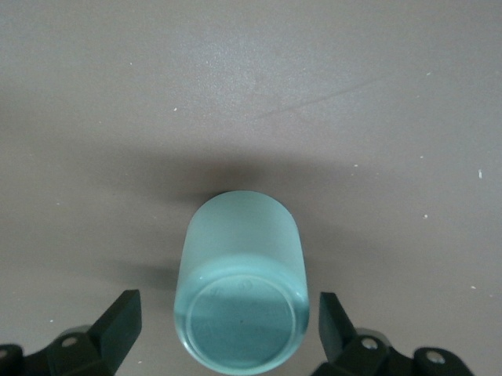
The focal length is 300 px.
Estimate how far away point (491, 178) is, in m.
0.193
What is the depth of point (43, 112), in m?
0.186
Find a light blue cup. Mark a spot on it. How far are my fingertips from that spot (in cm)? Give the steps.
Where the fingertips would meet: at (233, 299), depth ≈ 16.4 cm
Light blue cup: at (241, 303), depth ≈ 12.0 cm
Forward = object depth − fingertip depth = 12.0 − 16.4 = -4.4 cm
Right of the fingertips ≈ 0.6 cm
Down from the fingertips ≈ -1.5 cm
Straight-line distance = √(forward² + right² + down²) = √((-4.4)² + 0.6² + (-1.5)²) = 4.7 cm
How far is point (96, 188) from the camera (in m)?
0.195
